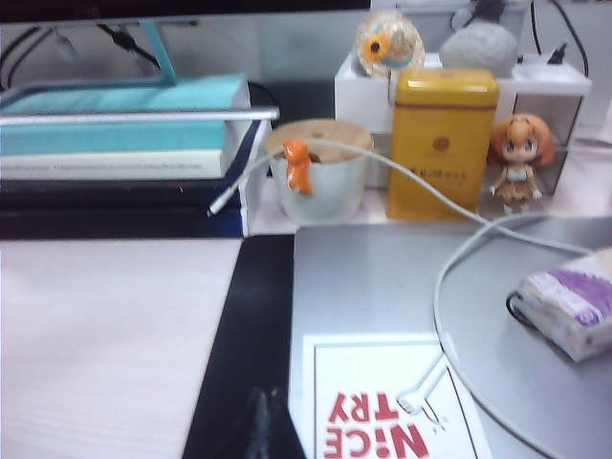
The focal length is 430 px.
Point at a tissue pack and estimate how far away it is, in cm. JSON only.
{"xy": [572, 306], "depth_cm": 24.7}
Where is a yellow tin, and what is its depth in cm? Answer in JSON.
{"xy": [442, 142], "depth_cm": 38.5}
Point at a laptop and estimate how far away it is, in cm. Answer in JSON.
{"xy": [430, 287], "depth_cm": 31.3}
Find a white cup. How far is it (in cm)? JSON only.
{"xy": [316, 187], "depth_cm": 39.1}
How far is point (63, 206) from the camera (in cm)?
41.6
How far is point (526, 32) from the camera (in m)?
0.59
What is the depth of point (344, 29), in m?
0.58
